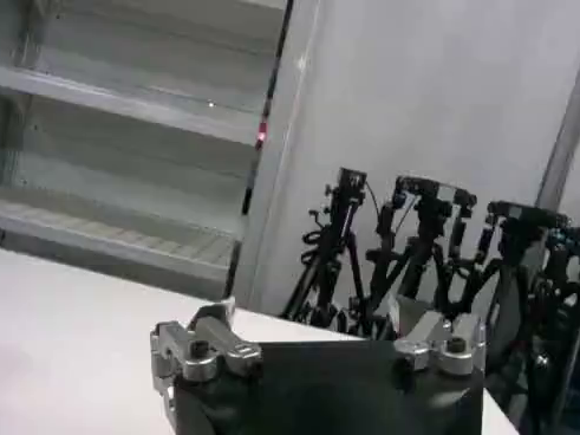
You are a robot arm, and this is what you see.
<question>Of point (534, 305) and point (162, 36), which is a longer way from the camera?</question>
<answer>point (162, 36)</answer>
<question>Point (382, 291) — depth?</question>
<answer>1.13 m</answer>
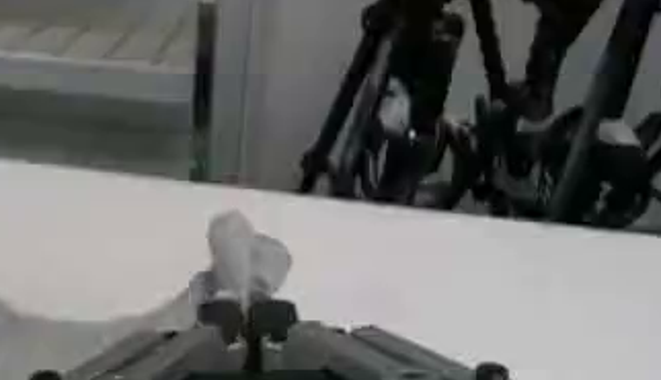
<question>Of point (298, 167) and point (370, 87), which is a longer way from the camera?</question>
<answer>point (298, 167)</answer>
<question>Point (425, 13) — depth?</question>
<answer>0.75 m</answer>
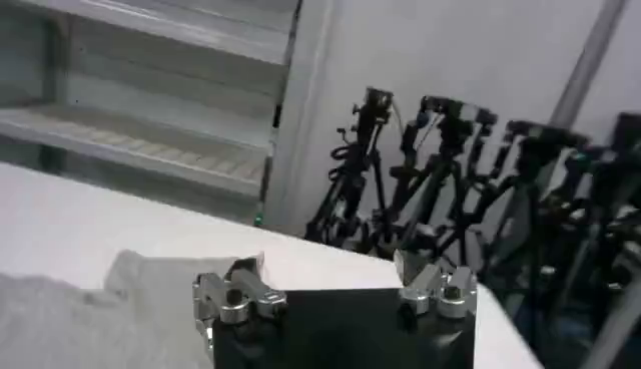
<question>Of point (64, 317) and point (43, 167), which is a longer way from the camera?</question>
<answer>point (43, 167)</answer>
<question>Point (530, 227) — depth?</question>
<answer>1.05 m</answer>
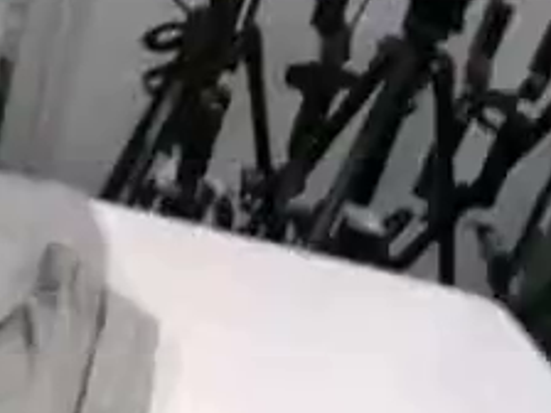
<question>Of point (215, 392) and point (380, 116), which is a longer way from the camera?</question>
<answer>point (380, 116)</answer>
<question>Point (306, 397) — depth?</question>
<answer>0.45 m</answer>
